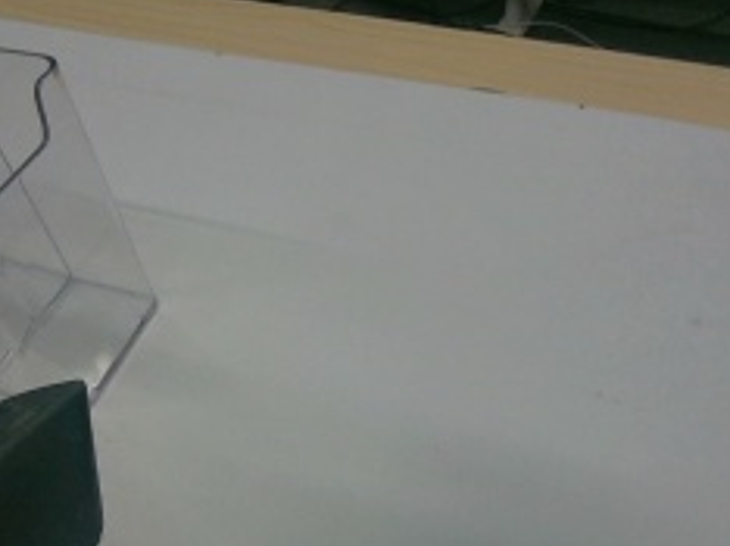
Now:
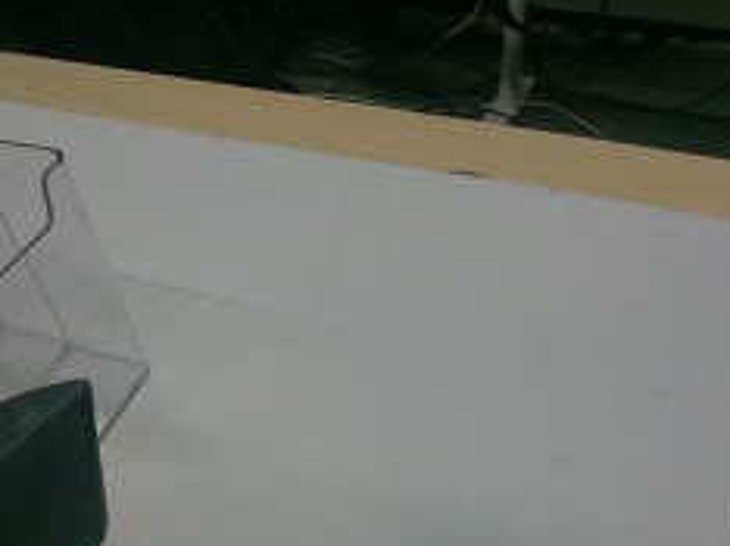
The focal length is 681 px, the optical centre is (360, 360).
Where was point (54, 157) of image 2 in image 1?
[46, 65]
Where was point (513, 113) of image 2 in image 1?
[520, 34]
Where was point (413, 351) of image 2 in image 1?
[435, 279]
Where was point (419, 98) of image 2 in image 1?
[422, 18]
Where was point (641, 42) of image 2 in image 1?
out of view
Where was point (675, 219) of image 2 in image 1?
[712, 138]
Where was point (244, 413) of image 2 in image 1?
[259, 347]
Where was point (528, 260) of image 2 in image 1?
[556, 182]
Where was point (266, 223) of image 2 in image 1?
[274, 144]
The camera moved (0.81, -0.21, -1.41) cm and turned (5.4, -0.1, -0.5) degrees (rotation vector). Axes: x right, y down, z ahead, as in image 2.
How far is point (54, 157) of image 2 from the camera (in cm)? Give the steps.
Match in image 1: (46, 65)
Lens distortion: small
With the camera's turn undone = (46, 65) rotated by (-5.4, 0.1, 0.5) degrees = (61, 136)
Shift in y = 136 - 157 = -21 px
Pixels from centre = 136 - 360 = -224 px
Depth = (focal length · move down - pixels from centre · move ahead) / shift = (681 · (-0.21) - (-224) · (-1.41)) / (-21) = (-143.01 - 315.84) / (-21) = -458.85 / (-21) = 21.9 cm
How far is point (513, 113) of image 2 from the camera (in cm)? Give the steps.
Match in image 1: (520, 34)
Lens distortion: small
With the camera's turn undone = (520, 34) rotated by (-5.4, 0.1, 0.5) degrees = (517, 111)
Shift in x = 517 - 513 = 4 px, too small to triangulate
Estimated depth ≈ 159.3 cm
